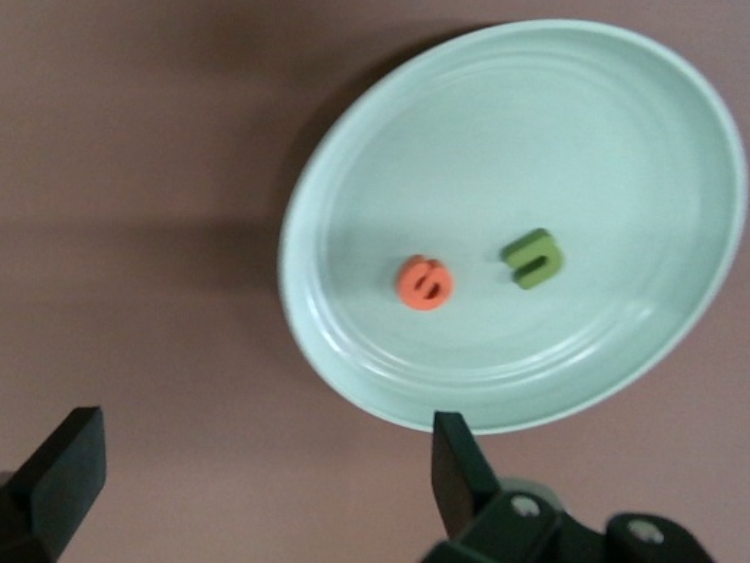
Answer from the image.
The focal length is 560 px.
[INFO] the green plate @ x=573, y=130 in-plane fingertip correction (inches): 4.9 right and 3.5 up
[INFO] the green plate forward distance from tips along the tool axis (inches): 3.3
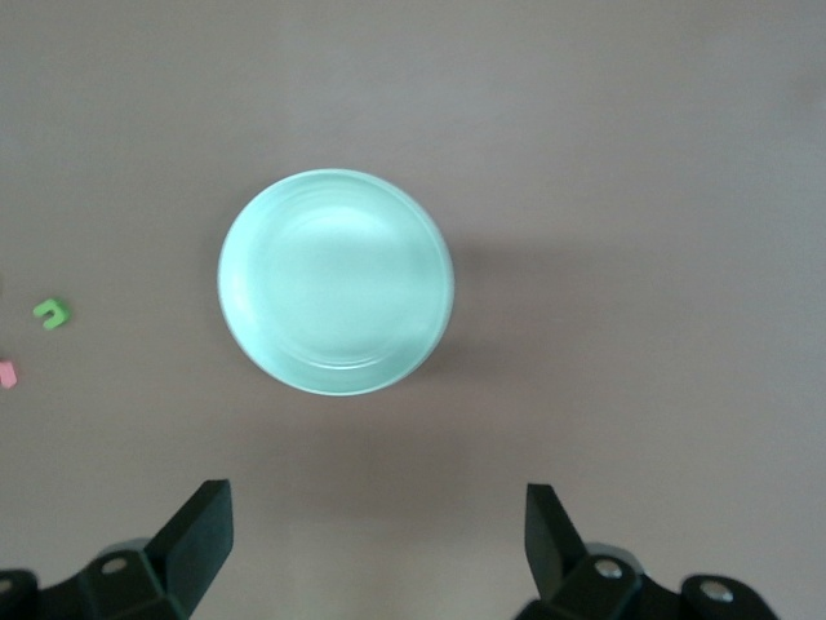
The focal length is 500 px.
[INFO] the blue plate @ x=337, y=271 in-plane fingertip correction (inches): 2.2 left and 2.5 up
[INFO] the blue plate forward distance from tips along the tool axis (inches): 11.4
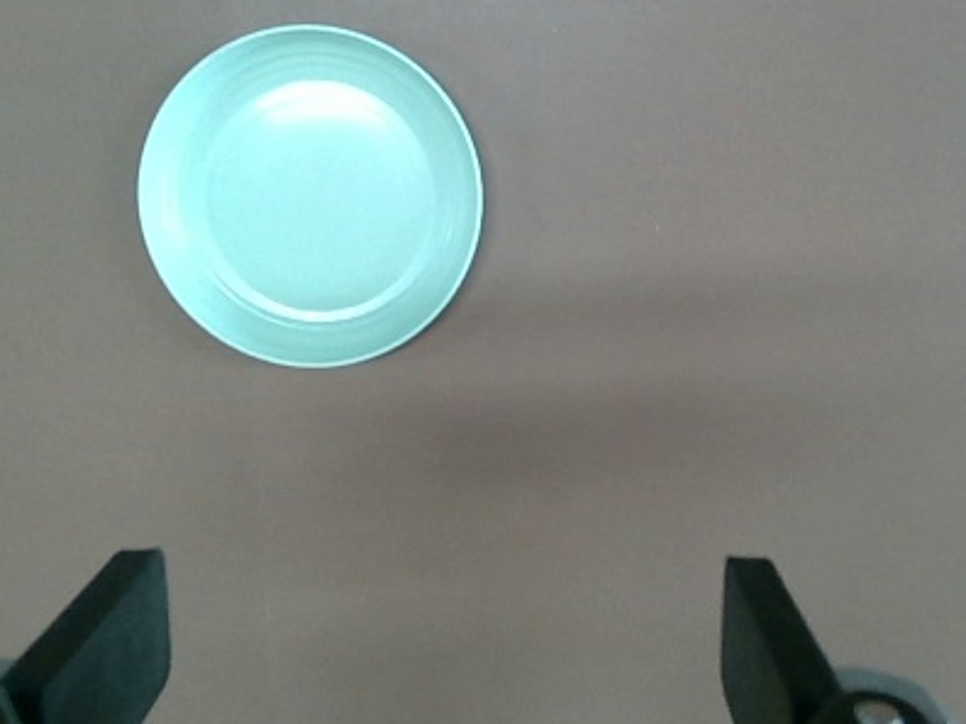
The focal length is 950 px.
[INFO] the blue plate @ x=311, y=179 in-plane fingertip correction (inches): 4.2 left and 1.8 up
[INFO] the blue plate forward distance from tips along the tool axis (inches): 16.1
